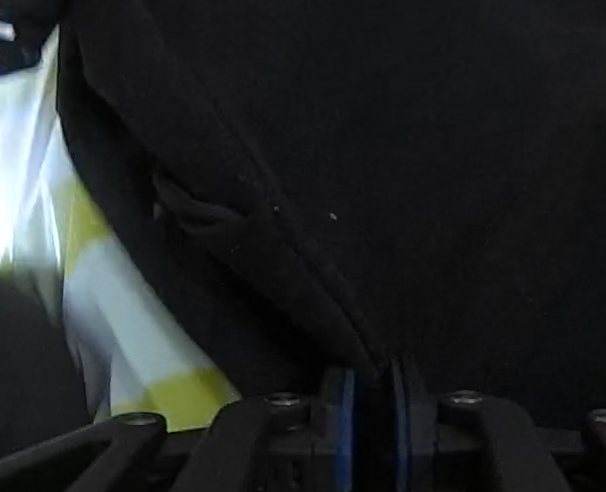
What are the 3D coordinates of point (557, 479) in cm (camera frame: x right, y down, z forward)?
(2.9, 2.8, 7.0)

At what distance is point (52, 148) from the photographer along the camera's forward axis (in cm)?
22.4

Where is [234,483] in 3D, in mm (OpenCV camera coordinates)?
(-8, 28, 74)

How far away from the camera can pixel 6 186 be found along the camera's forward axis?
0.732 feet

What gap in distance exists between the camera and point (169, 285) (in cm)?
15.4

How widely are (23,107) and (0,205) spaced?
1.66 inches

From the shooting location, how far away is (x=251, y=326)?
0.482 ft

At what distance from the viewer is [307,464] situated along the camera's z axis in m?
0.091

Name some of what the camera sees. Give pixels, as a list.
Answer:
- pants (449,111)

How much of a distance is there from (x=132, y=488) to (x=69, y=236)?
0.139 meters

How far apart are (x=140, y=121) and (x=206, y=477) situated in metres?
0.103

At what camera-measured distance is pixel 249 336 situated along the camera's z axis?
5.75 inches

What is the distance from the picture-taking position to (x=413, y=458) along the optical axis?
0.088 m

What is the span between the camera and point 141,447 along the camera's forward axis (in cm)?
8.4

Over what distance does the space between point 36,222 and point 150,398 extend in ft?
0.255
